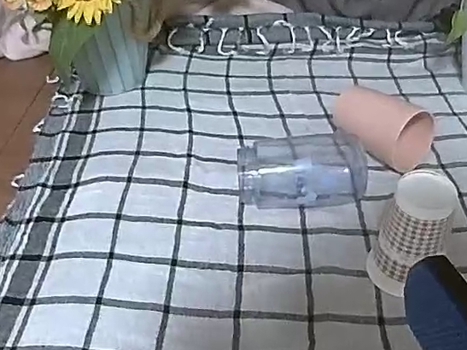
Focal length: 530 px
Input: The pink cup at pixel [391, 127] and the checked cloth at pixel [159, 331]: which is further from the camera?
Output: the pink cup
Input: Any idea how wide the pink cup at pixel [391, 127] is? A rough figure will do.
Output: 3 inches
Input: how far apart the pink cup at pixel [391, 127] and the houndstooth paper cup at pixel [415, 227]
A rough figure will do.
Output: 7 inches
